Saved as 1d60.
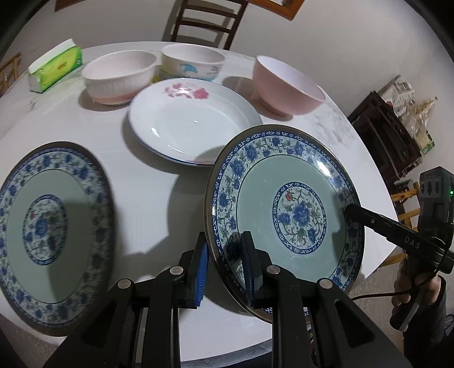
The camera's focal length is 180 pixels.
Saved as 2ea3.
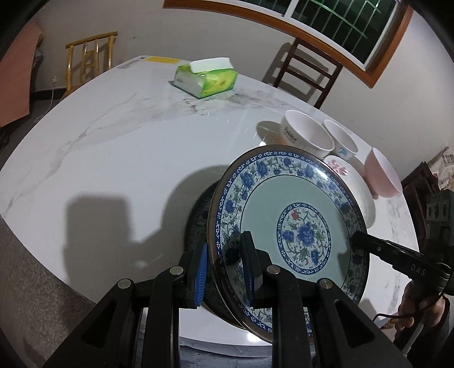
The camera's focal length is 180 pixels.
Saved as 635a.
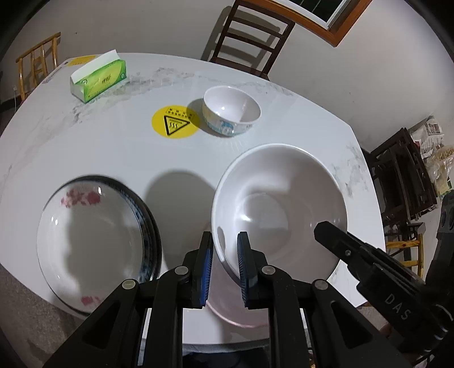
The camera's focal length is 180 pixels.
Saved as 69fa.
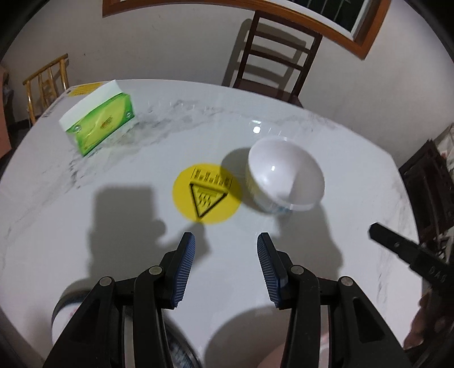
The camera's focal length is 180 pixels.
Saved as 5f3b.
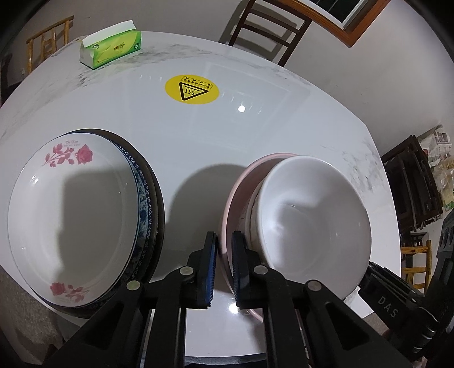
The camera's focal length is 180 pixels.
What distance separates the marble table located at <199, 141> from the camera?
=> Estimated at 22.4 cm.
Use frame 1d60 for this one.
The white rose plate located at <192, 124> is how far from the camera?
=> 21.9 cm, roughly.
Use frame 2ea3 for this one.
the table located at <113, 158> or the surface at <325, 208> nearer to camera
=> It looks like the surface at <325, 208> is nearer.
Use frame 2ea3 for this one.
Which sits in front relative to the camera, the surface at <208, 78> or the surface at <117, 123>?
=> The surface at <117, 123> is nearer the lens.
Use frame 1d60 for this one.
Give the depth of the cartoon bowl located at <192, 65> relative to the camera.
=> Roughly 20.5 cm.
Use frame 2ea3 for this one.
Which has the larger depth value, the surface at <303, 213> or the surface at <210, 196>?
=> Probably the surface at <210, 196>.
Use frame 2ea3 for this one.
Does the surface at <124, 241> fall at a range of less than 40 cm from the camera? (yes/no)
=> Yes
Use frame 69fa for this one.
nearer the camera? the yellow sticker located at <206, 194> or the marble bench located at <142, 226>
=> Closer: the marble bench
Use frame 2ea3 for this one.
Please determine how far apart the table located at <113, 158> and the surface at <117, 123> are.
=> About 8.7 cm, straight-line.
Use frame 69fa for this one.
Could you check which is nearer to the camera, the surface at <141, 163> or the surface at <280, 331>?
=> The surface at <280, 331> is closer.
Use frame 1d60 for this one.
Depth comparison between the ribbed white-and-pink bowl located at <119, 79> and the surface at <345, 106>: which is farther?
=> It would be the surface at <345, 106>.
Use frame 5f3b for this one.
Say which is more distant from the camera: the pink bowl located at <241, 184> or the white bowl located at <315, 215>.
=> I think the white bowl.
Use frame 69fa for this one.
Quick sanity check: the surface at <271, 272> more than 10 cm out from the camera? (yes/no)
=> No
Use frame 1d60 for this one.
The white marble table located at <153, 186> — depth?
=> Looks like 16.4 cm.
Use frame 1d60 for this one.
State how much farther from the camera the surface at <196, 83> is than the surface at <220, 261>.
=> 12.6 cm.
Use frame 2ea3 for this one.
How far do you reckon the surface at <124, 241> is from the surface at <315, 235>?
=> Somewhere around 20.2 cm.
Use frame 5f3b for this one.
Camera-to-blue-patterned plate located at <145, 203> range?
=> About 14.9 cm.
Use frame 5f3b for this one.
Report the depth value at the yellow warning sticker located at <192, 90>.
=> 26.5 cm.
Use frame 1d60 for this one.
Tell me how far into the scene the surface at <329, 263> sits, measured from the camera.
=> Looks like 15.0 cm.
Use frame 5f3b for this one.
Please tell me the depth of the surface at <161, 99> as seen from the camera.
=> Maybe 23.6 cm.
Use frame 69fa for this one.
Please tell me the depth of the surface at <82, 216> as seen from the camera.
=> About 19.0 cm from the camera.
